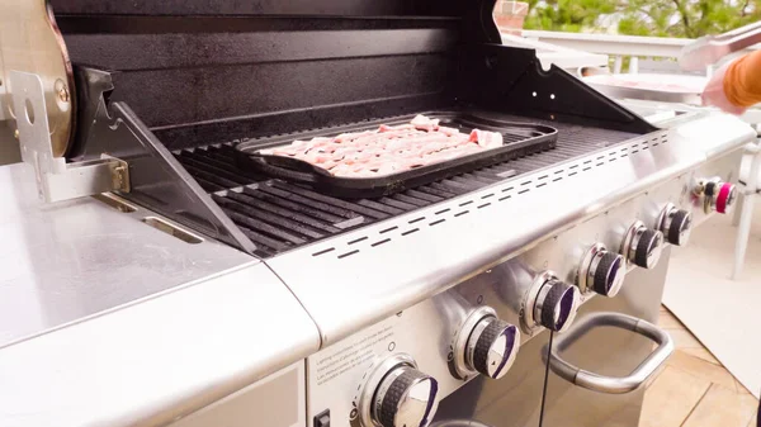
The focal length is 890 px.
The black baking pan at (x=403, y=179) sits 105.2 cm from the camera.
From the look of it, the knob bezel ring at (x=464, y=340) is 94.4 cm from the camera.
The Euclidean distance from the black baking pan at (x=403, y=179) to the knob bezel ring at (x=464, y=340) measures 21.5 cm.
Of the surface at (x=253, y=307) and the surface at (x=255, y=56), the camera is farther from the surface at (x=255, y=56).
The vector from the surface at (x=253, y=307) to the surface at (x=255, y=56) has a length of 57.6 cm.
The image puts the surface at (x=572, y=248) at a depth of 110.8 cm.
A straight line from the surface at (x=572, y=248) to the surface at (x=625, y=232) would be 14.8 cm long.
The camera sees the surface at (x=625, y=232) at a depth of 121.9 cm.
